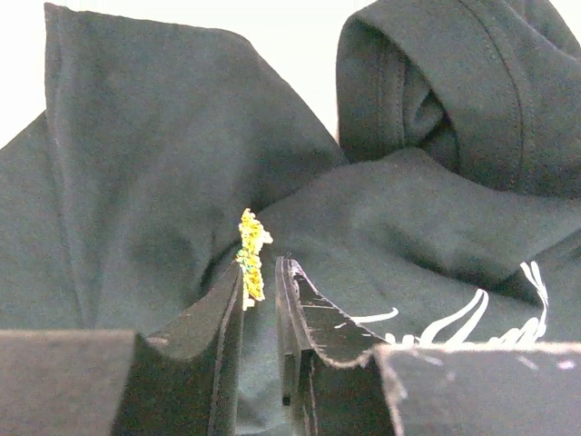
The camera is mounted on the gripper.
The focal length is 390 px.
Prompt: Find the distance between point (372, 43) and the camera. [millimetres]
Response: I'd estimate 165 mm.

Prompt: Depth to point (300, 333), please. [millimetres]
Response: It's roughly 90 mm from the lens.

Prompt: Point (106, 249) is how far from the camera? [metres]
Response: That's 0.176 m.

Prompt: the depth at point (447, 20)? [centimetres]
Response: 14.6 cm, roughly.

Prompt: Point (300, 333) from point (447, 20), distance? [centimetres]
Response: Approximately 12.5 cm.

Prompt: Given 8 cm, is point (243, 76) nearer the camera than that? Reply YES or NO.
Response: NO.

